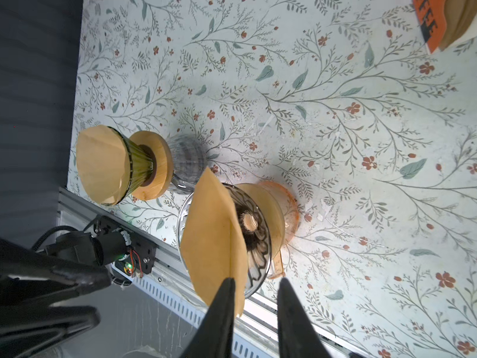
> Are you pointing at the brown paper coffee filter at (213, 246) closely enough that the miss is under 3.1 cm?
Nope
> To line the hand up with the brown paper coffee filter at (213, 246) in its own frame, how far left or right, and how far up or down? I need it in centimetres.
To line the gripper up with the brown paper coffee filter at (213, 246) in its own frame, it should move 3.3 cm to the left and 3.6 cm down.
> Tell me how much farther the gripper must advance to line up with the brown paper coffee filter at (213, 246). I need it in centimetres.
The brown paper coffee filter at (213, 246) is 6.1 cm ahead.
